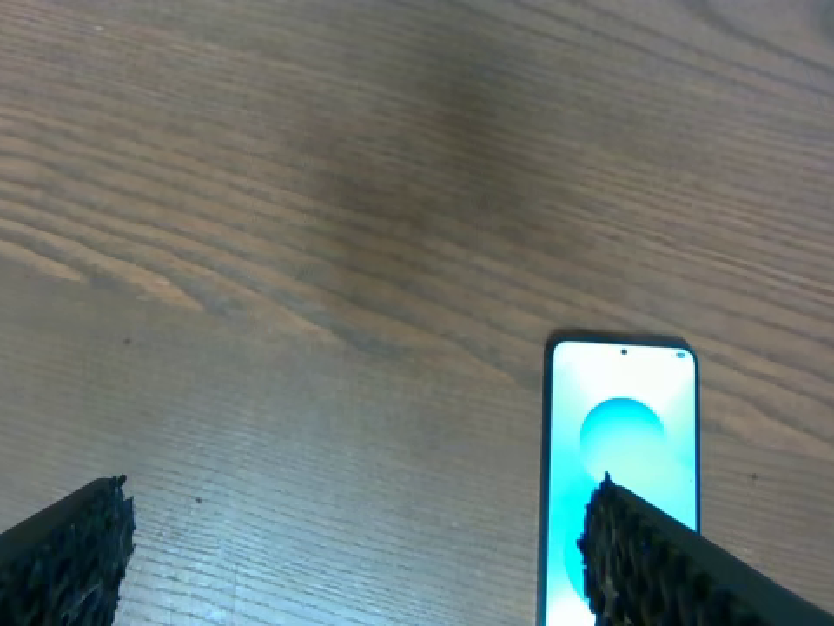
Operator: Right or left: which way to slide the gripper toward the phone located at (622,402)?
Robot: Should be right.
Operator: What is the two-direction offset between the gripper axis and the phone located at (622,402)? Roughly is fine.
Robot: Move 13cm right and 9cm down.
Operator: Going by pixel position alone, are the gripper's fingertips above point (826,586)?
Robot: Yes.
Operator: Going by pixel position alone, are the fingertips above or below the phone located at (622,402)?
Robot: The fingertips appear below the phone located at (622,402) in the photo.
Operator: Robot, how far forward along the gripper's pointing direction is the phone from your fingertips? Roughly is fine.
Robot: Close to 16cm.
